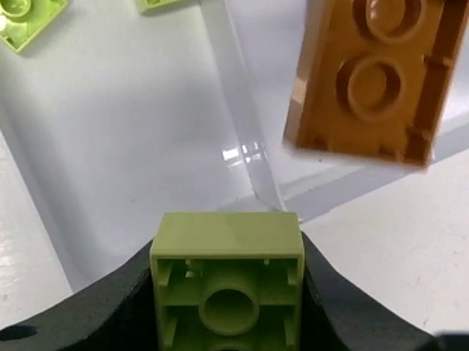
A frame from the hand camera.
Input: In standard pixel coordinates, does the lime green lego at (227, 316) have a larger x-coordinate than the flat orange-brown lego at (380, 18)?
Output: no
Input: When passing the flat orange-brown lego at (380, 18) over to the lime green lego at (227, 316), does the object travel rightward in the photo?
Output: no
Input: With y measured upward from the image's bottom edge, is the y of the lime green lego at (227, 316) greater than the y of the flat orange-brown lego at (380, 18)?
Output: no
